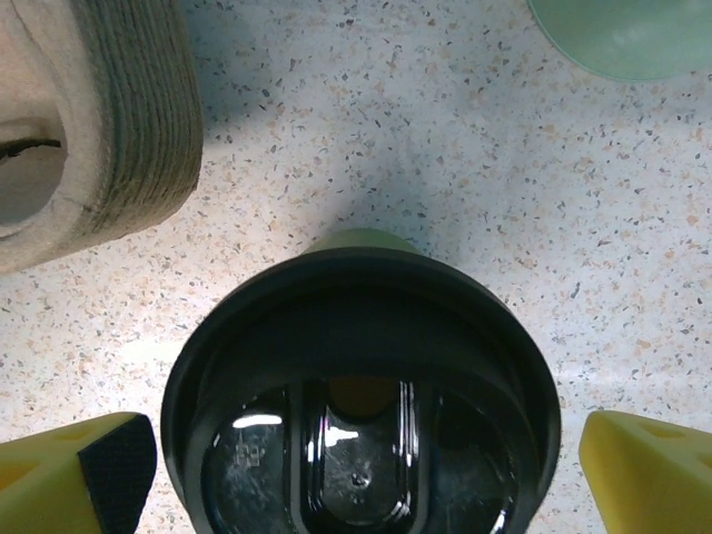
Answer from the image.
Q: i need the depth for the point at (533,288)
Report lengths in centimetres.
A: The point at (533,288) sits about 20 cm away.
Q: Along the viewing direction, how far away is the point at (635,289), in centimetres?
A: It's 20 cm away.
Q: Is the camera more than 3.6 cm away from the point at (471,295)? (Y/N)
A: Y
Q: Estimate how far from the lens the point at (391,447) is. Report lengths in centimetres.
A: Around 8 cm.
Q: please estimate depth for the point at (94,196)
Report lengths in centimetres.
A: About 9 cm.
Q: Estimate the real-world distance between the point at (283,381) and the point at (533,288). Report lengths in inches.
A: It's about 6 in.
